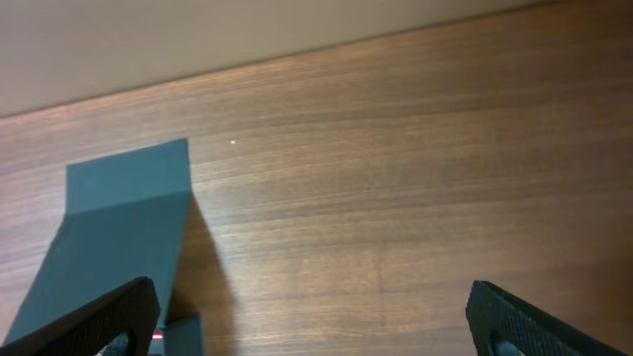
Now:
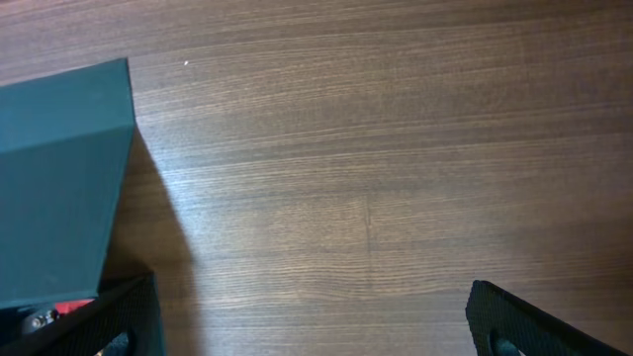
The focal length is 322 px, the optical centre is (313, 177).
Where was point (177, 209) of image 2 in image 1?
[222, 258]
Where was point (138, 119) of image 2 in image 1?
[194, 185]
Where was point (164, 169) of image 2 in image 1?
[212, 225]
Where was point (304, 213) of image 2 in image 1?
[326, 261]
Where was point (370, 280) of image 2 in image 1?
[383, 318]
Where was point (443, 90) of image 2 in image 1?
[434, 162]
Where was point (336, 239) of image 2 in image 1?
[354, 283]
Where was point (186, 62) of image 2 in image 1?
[233, 142]
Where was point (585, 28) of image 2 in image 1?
[538, 115]
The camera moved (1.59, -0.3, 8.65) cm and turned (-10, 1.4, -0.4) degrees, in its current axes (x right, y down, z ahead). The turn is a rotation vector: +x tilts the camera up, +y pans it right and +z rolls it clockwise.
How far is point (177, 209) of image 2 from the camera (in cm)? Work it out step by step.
Match in image 1: (222, 258)
Lens distortion: small
With the camera's turn undone = (222, 258) rotated by (10, -1.4, 0.4) degrees = (216, 200)
Disparity in x = 216 - 177 = 39 px
Pixels from centre = 216 - 313 = -97 px
Depth = (focal length * move right - pixels from centre * move ahead) / disparity = (322 * 1.59 - (-97) * 8.65) / 39 = (511.98 - (-839.05)) / 39 = 1351.03 / 39 = 34.6 cm
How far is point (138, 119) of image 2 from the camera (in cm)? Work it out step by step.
Match in image 1: (194, 185)
Lens distortion: small
With the camera's turn undone = (194, 185) rotated by (10, -1.4, 0.4) degrees = (184, 127)
Disparity in x = 184 - 138 = 46 px
Pixels from centre = 184 - 313 = -129 px
Depth = (focal length * move right - pixels from centre * move ahead) / disparity = (322 * 1.59 - (-129) * 8.65) / 46 = (511.98 - (-1115.85)) / 46 = 1627.83 / 46 = 35.4 cm
